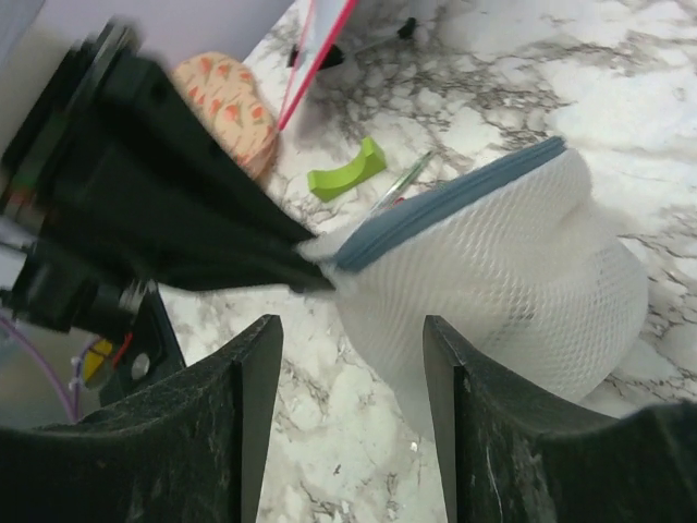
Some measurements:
1. lateral delta fingertips to the green clip
In m, please.
left by 0.032
2. tcp to the green clip along the approach axis, how far
In m, please.
0.277
